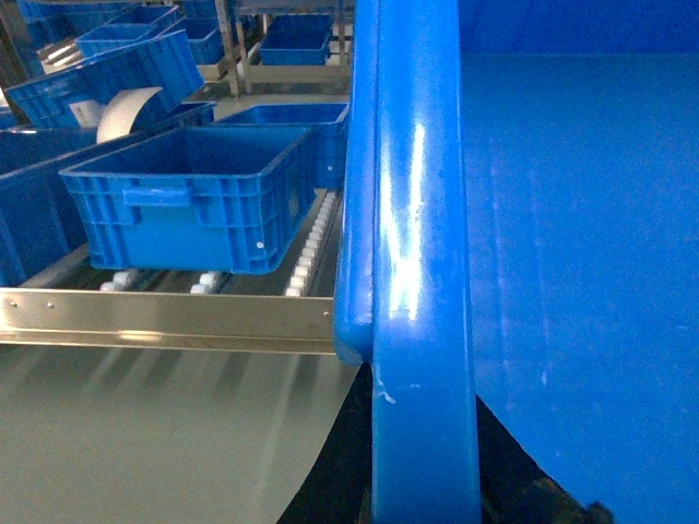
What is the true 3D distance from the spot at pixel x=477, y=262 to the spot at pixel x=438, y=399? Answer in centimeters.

Approx. 16.5 cm

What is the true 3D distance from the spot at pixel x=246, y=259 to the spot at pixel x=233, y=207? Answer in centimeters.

Approx. 9.2 cm

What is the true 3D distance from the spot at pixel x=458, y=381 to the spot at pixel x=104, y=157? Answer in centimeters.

Approx. 79.7 cm

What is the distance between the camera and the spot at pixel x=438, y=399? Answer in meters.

Approx. 0.066 m

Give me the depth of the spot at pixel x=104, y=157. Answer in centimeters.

Approx. 70.8 cm

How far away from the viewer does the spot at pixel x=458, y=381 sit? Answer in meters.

Approx. 0.067 m

